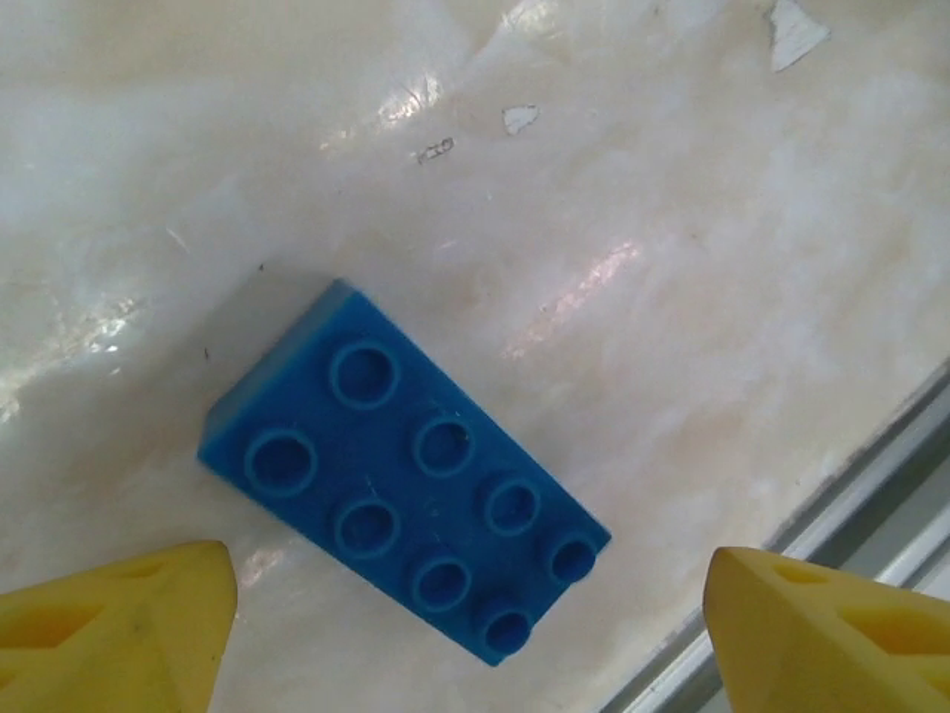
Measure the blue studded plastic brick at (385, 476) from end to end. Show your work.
True size ≈ 6.5 cm
Edge pixels: (263, 359), (535, 621)
Size in the image = √((535 - 263)² + (621 - 359)²) = 378 px
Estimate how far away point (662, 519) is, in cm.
13.3
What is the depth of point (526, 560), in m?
0.10
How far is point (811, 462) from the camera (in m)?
0.15
